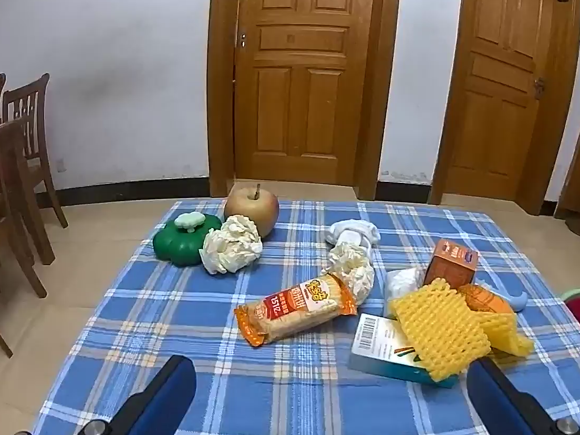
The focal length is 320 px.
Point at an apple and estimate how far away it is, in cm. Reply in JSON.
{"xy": [257, 203], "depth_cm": 37.5}
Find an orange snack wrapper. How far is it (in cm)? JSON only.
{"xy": [304, 306], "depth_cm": 26.7}
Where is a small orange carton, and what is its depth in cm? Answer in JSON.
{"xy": [453, 262], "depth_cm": 31.6}
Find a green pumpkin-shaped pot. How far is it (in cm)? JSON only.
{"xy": [175, 244], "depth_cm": 33.9}
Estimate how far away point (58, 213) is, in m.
1.341
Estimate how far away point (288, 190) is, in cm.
194.5
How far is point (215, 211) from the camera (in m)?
0.466
